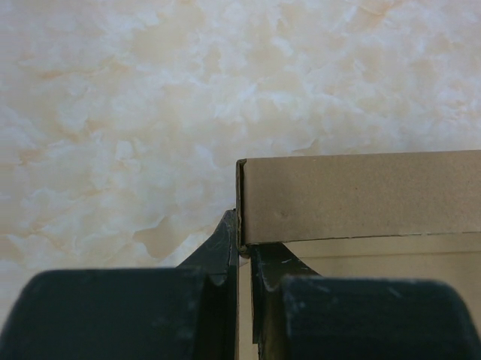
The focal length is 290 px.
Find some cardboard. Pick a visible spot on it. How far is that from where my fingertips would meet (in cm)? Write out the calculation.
Where the fingertips would meet: at (246, 218), depth ≈ 14.9 cm
Cardboard: at (341, 196), depth ≈ 9.5 cm
Forward = object depth - fingertip depth = 9.5 - 14.9 = -5.4 cm
Right of the fingertips ≈ 3.0 cm
Down from the fingertips ≈ -1.4 cm
Total distance = √(forward² + right² + down²) = √((-5.4)² + 3.0² + (-1.4)²) = 6.3 cm
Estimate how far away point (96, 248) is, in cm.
22.3
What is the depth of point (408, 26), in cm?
31.3
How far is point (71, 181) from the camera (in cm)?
23.2
